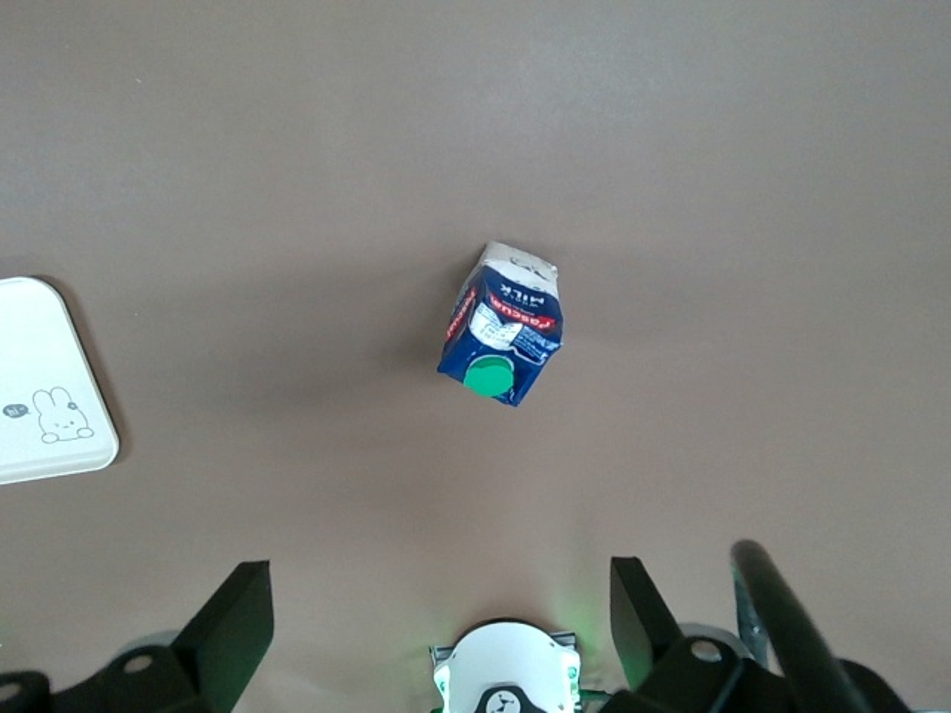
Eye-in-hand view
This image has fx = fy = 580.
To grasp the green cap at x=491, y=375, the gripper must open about 3.3 cm.
